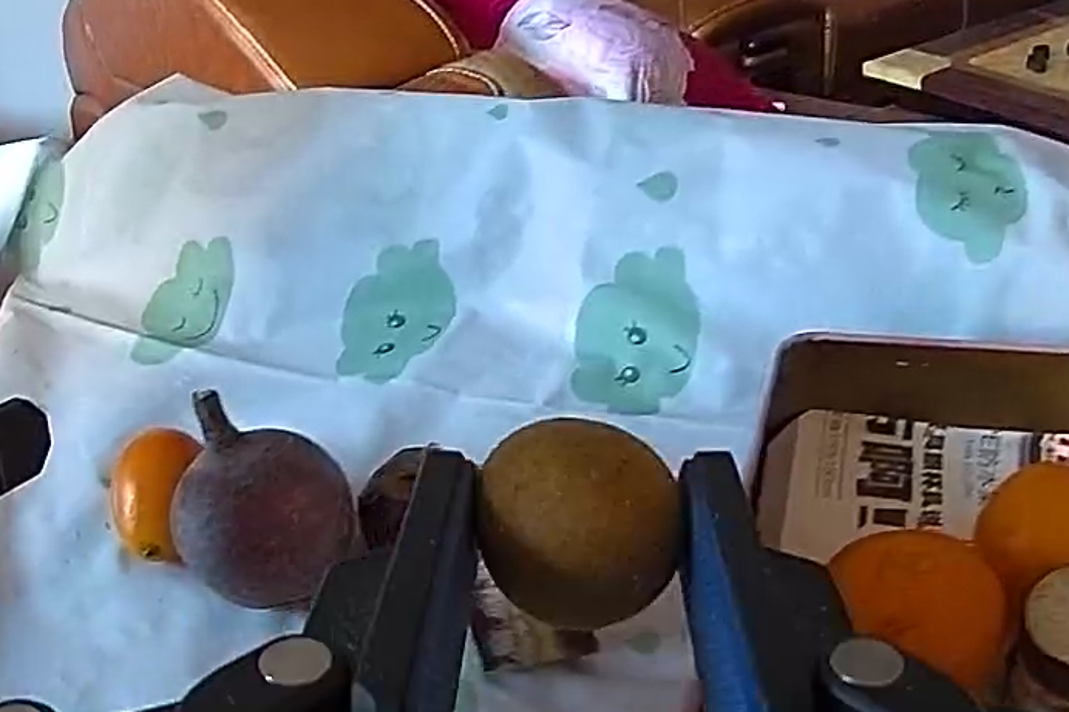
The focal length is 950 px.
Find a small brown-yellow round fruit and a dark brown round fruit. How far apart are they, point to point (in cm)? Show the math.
Small brown-yellow round fruit: pixel (578, 507), depth ≈ 11.1 cm
Dark brown round fruit: pixel (261, 507), depth ≈ 22.1 cm
Gap in the image plane ≈ 8.5 cm
Depth gap = 22.1 - 11.1 = 11.0 cm
Straight-line distance = √(gap in the image plane² + depth gap²) = √(8.5² + 11.0²) = 13.9 cm
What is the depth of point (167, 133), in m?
0.411
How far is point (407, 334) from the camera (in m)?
0.350
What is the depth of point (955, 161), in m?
0.322
